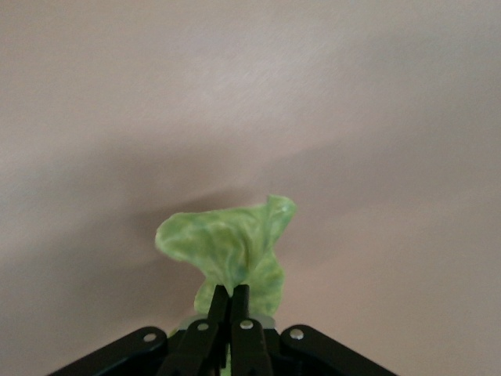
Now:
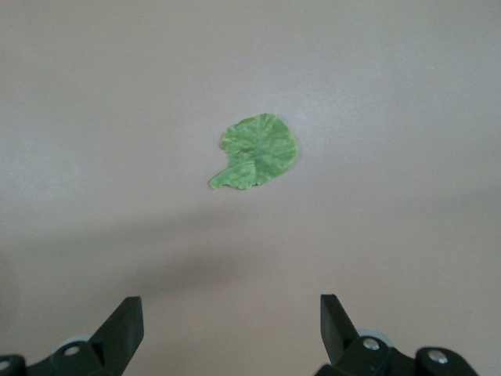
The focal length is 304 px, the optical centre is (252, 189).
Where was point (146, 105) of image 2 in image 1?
[41, 150]
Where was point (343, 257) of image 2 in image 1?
[435, 339]
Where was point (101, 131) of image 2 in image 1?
out of view
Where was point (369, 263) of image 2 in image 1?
[474, 339]
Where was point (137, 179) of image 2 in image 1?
[60, 295]
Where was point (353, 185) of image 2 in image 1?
[448, 229]
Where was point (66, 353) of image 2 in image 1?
on the gripper
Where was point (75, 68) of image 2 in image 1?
out of view
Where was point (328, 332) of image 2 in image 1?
on the gripper
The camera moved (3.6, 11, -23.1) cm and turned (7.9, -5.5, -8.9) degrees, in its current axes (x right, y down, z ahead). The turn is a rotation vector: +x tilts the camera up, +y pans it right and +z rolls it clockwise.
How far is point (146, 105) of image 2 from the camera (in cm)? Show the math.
In image 1: (41, 150)
Lens distortion: small
With the camera's turn undone = (41, 150) rotated by (-7.9, 5.5, 8.9) degrees = (89, 165)
Disparity in y = 165 - 105 = 60 px
Pixels from centre = 165 - 189 = -24 px
Depth = (focal length · move down - pixels from centre · move ahead) / disparity = (304 · 11 - (-24) · (-23.1)) / 60 = (3344 - 554.4) / 60 = 2789.6 / 60 = 46.5 cm
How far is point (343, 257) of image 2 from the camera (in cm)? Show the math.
In image 1: (435, 339)
Lens distortion: small
With the camera's turn undone = (435, 339) rotated by (-7.9, 5.5, 8.9) degrees = (463, 442)
Disparity in y = 442 - 257 = 185 px
Pixels from centre = 442 - 189 = 253 px
Depth = (focal length · move down - pixels from centre · move ahead) / disparity = (304 · 11 - 253 · (-23.1)) / 185 = (3344 - (-5844.3)) / 185 = 9188.3 / 185 = 49.7 cm
